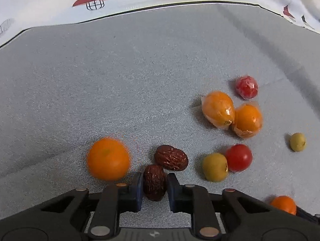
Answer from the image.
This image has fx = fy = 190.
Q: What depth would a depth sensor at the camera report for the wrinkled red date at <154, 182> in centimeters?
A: Approximately 13.4 centimeters.
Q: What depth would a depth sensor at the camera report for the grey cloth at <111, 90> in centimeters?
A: Approximately 19.2 centimeters.
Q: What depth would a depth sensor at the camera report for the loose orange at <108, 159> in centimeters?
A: Approximately 14.2 centimeters.
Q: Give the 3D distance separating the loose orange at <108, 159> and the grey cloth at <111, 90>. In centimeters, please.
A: I get 8.4 centimeters.
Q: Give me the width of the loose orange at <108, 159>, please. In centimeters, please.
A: 3.6 centimeters or so.
